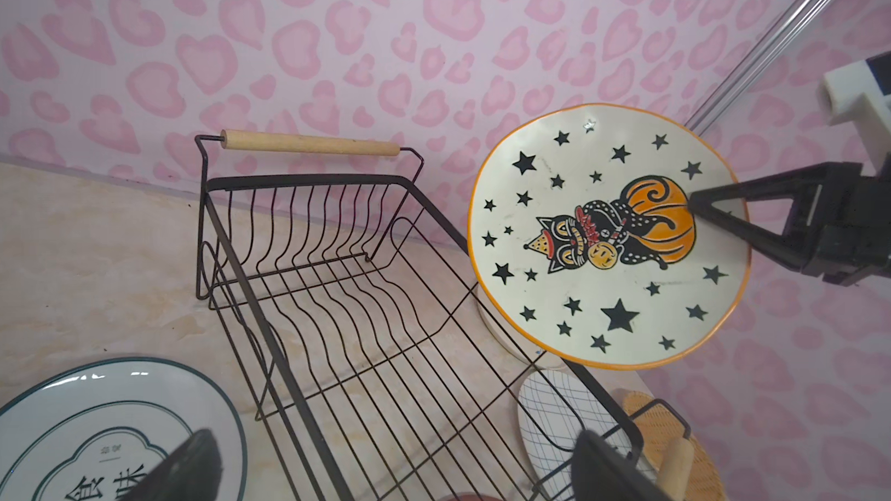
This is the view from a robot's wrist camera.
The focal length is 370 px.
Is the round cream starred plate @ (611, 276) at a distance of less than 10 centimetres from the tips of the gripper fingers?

No.

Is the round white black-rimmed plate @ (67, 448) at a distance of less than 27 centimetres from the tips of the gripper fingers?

No.

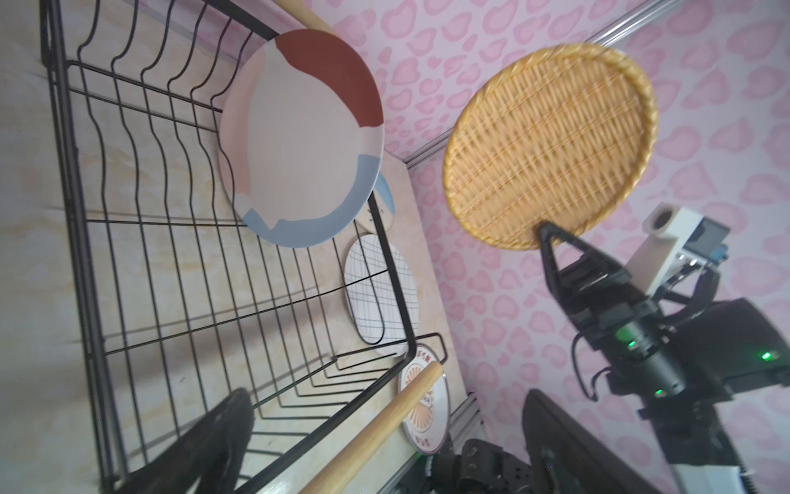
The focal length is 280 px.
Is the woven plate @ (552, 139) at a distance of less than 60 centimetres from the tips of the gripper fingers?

Yes.

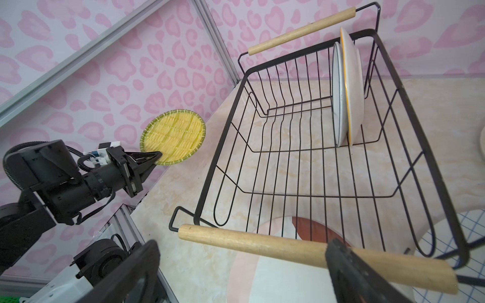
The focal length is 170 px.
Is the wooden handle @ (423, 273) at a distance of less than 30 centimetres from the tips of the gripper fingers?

Yes.

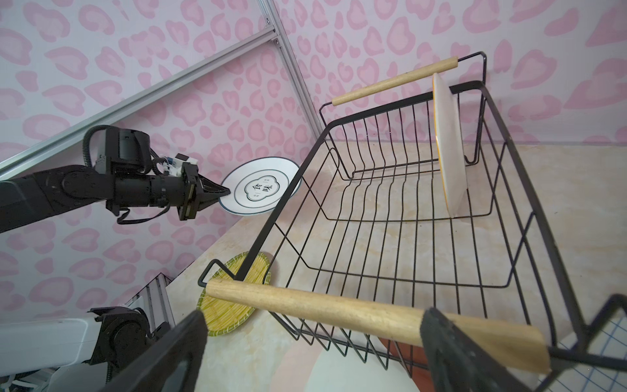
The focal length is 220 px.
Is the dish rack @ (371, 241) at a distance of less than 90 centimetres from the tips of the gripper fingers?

Yes.

